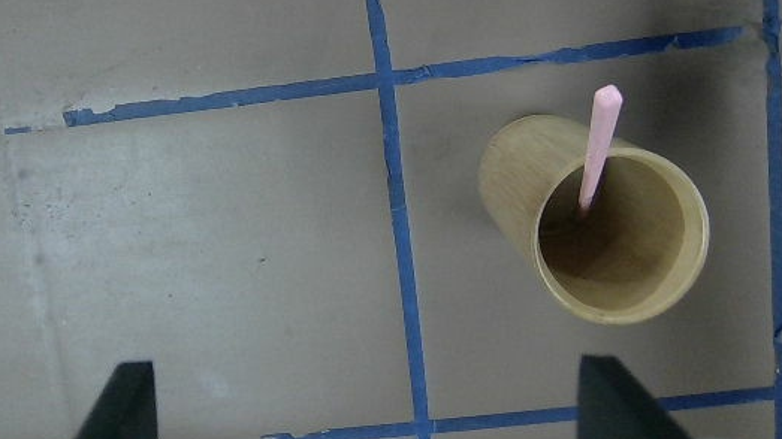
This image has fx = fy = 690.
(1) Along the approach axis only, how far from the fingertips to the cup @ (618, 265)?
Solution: 8 in.
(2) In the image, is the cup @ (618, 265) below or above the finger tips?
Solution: Above.
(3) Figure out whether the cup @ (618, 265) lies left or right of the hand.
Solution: Right.
